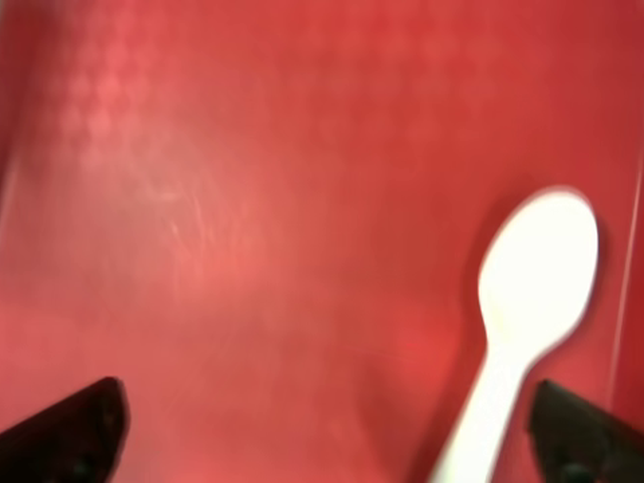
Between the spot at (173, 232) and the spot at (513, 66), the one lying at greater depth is the spot at (173, 232).
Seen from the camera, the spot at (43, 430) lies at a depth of 6.9 centimetres.
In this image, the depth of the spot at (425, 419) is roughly 15.4 centimetres.
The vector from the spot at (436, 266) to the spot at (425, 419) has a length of 5.5 centimetres.
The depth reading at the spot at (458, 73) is 16.9 centimetres.
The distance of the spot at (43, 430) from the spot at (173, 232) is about 12.8 centimetres.
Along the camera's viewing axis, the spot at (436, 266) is 16.0 centimetres out.
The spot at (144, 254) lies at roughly 19.3 centimetres from the camera.
